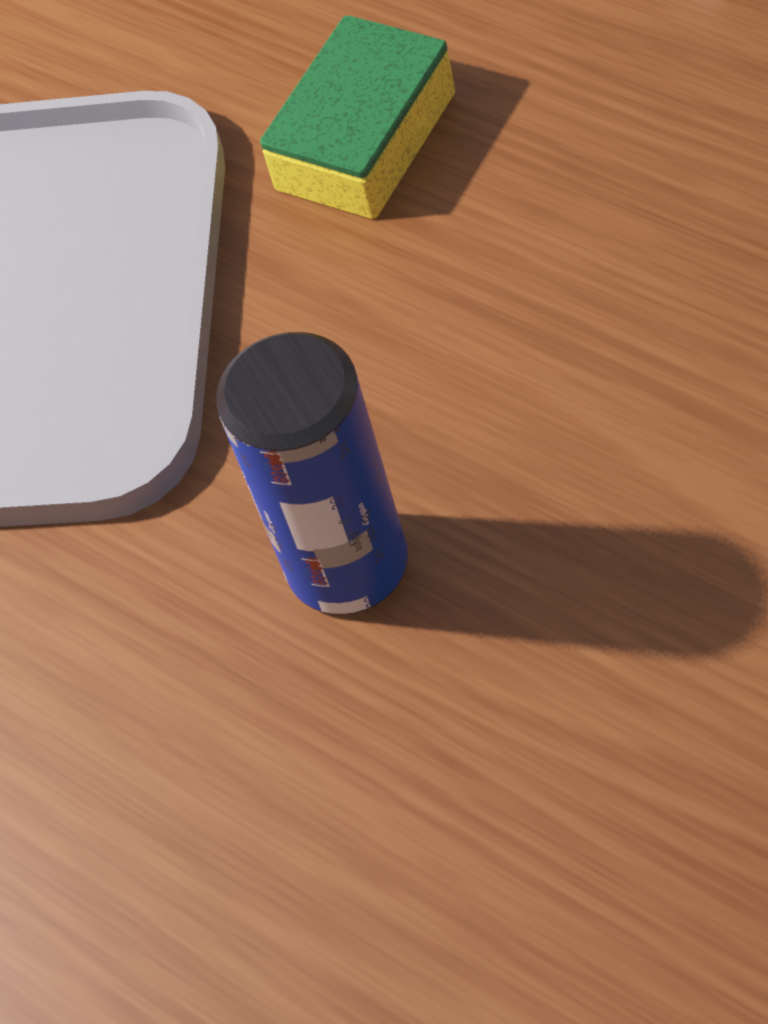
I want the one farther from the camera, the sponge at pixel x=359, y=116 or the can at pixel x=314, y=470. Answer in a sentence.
The sponge is further.
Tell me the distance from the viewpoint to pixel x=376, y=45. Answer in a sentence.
That's 36.3 inches.
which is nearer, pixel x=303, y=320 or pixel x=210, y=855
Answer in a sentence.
Pretty sure it's pixel x=210, y=855.
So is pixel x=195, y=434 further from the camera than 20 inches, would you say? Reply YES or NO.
YES.
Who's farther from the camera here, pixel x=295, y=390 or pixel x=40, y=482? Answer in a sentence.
My answer is pixel x=40, y=482.
